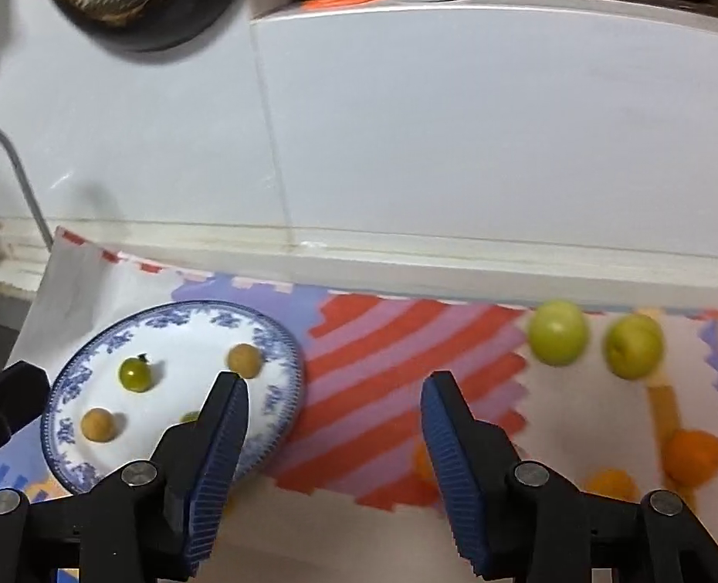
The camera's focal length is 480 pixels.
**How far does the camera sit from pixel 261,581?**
Approximately 23.3 centimeters.

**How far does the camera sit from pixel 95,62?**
Approximately 35.7 centimeters.

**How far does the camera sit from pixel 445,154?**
Approximately 34.1 centimeters.

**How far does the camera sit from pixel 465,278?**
Approximately 38.7 centimeters.

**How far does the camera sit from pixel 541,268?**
Approximately 36.9 centimeters.

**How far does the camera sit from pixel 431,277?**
Approximately 39.5 centimeters.

